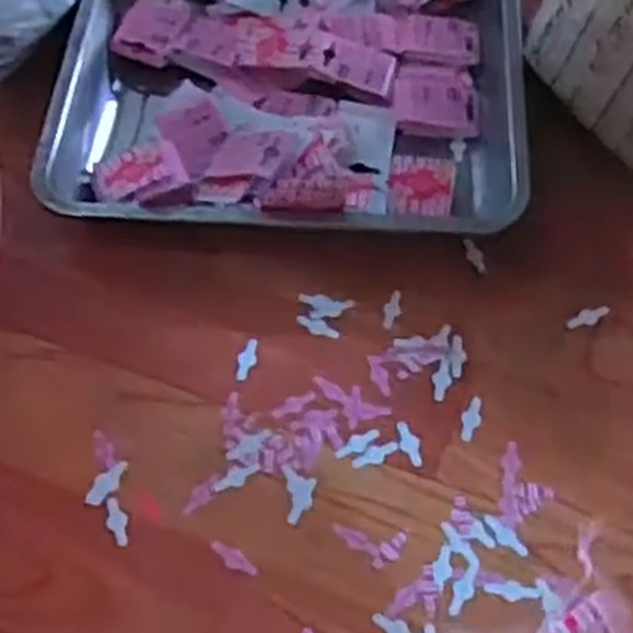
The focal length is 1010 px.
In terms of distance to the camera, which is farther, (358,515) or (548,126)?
(548,126)

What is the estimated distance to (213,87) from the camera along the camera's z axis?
790mm

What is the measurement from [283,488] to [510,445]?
0.143 metres

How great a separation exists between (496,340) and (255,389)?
16.5cm

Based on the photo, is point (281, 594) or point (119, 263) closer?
point (281, 594)

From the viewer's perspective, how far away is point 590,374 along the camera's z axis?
2.166 ft

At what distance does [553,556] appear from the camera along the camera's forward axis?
58.6cm

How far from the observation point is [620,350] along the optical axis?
0.669 meters

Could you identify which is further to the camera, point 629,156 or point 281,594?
point 629,156

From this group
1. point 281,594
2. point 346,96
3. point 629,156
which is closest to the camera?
point 281,594

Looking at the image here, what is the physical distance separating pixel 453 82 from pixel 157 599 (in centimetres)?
45.2

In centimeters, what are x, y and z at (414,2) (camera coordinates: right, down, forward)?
(8.1, -26.2, 83.5)

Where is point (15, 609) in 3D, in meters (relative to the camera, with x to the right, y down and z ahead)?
(-0.168, 0.164, 0.572)

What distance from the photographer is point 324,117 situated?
0.760 m

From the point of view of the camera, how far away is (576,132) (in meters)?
0.739

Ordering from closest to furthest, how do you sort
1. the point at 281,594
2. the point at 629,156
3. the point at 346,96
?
the point at 281,594
the point at 629,156
the point at 346,96

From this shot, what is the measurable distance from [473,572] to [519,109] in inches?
13.10

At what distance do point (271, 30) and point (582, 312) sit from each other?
340 mm

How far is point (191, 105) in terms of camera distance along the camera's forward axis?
0.765 metres

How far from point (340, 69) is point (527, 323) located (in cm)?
25.6

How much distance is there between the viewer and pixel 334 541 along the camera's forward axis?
0.595 m

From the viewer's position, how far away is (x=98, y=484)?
2.018 feet

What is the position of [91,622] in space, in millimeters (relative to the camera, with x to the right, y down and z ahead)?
(-125, 170, 568)
